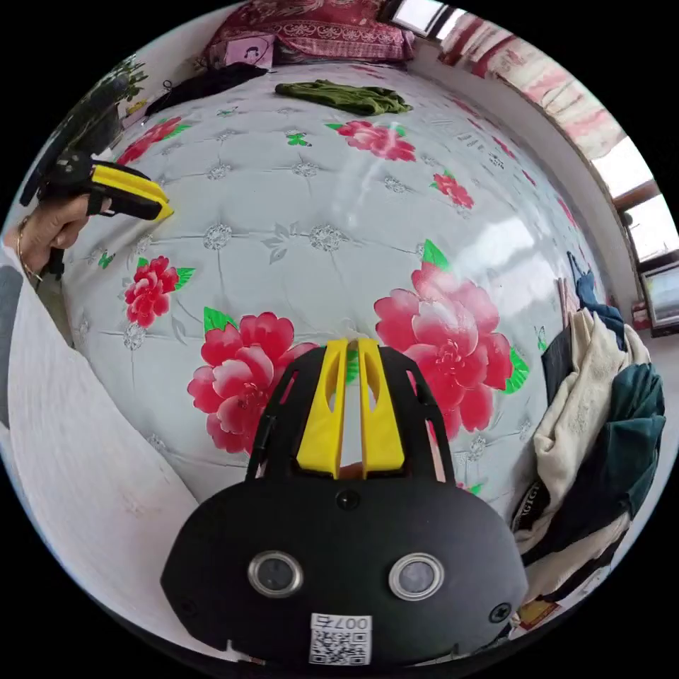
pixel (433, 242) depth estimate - 20.7cm.
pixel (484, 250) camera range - 22.5cm.
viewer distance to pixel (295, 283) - 17.4cm.
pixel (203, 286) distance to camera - 15.9cm.
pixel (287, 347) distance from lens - 16.7cm.
